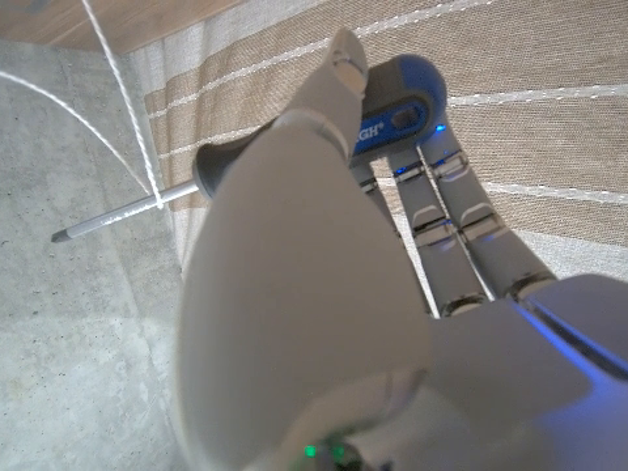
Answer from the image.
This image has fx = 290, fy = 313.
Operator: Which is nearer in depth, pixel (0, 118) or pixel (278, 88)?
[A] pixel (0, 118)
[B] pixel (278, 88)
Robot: [B]
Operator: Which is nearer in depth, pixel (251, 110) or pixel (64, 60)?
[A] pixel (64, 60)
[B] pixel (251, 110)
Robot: [B]
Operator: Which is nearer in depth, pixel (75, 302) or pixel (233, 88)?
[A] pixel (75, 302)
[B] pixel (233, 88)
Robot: [B]
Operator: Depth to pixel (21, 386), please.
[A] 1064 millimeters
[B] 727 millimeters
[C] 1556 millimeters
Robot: [B]
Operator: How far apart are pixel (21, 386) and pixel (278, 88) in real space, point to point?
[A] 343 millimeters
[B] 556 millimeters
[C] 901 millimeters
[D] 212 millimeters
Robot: [C]
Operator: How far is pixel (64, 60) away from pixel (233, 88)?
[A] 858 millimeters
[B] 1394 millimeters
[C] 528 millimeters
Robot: [C]
